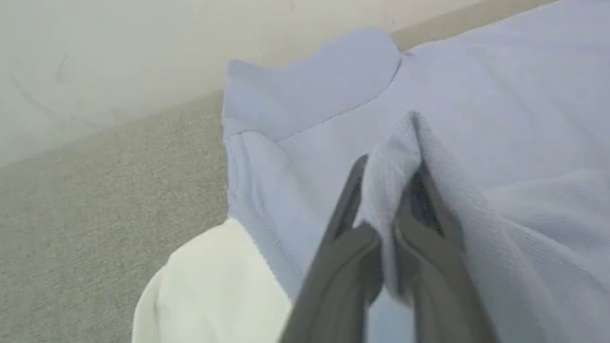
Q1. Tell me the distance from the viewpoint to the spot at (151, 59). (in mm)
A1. 516 millimetres

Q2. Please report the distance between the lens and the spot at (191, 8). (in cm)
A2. 49.2 centimetres

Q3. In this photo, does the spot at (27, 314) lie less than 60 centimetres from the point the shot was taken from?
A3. Yes

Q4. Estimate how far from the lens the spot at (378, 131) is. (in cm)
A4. 28.2 centimetres

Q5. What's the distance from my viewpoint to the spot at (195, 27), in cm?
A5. 50.5 centimetres

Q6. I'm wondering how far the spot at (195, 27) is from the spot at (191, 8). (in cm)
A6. 2.0 centimetres

